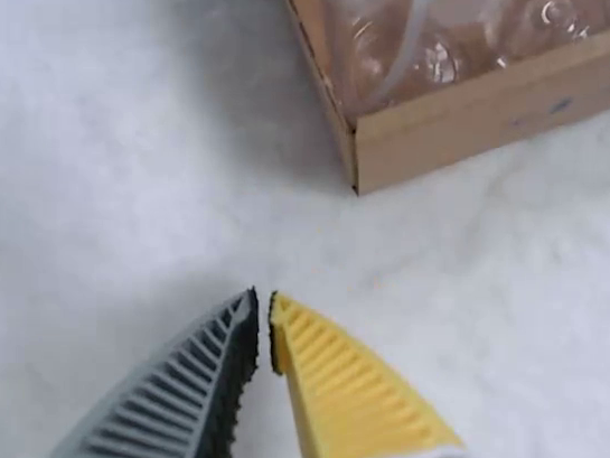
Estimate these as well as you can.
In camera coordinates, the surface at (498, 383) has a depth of 17 cm.
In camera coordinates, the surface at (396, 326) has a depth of 17 cm.
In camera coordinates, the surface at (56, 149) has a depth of 20 cm.
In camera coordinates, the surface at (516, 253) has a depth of 17 cm.
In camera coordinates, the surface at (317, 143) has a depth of 19 cm.
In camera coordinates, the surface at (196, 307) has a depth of 18 cm.
